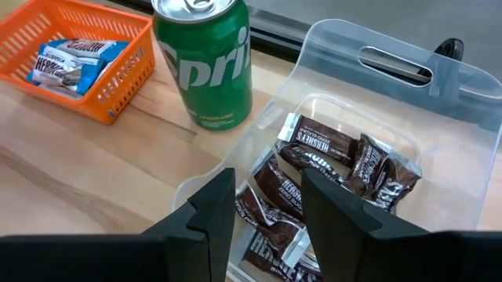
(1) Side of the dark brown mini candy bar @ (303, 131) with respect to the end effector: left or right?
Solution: right
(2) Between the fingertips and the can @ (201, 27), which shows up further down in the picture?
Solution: the fingertips
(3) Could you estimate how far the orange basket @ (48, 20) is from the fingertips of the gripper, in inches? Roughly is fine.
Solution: 13 in
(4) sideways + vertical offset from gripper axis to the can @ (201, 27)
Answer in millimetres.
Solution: left 39 mm and up 65 mm
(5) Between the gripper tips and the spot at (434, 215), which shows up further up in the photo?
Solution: the gripper tips
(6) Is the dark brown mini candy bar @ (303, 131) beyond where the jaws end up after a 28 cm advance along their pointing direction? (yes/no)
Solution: no
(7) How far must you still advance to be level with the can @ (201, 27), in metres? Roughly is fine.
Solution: 0.07 m
